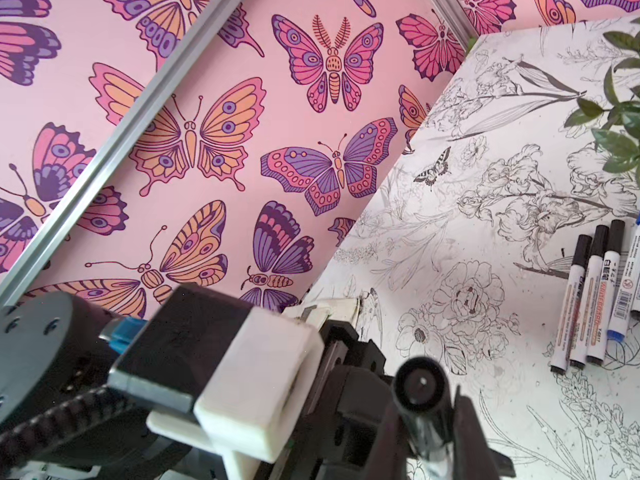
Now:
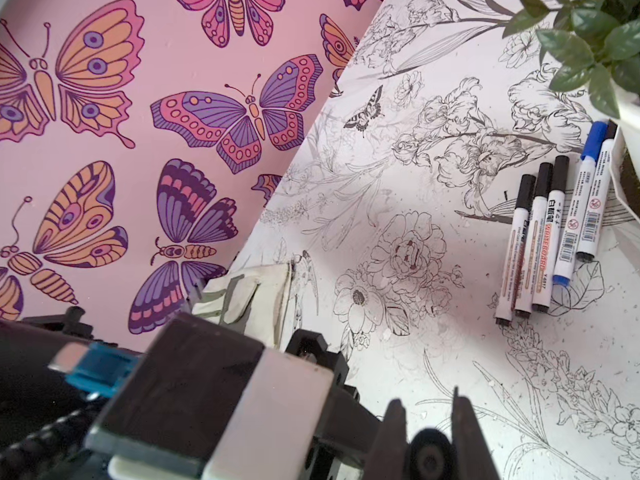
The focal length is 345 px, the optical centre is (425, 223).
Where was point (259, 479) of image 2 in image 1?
moved
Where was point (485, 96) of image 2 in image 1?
[545, 161]
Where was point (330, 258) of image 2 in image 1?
[395, 296]
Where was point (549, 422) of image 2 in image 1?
[601, 473]
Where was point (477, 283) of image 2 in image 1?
[533, 332]
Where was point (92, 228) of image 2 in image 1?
[203, 254]
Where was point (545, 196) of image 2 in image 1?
[601, 256]
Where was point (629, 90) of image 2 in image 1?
out of view
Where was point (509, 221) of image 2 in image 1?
[565, 276]
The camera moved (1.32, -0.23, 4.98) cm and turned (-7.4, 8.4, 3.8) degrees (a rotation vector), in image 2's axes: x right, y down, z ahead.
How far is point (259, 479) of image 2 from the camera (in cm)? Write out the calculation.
Match in image 1: it moved, so can't triangulate
Estimated depth: about 8.0 cm
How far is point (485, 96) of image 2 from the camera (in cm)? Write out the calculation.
Match in image 1: (545, 161)
Lens distortion: small, but non-square pixels can throw off triangulation
Estimated depth: about 41.8 cm
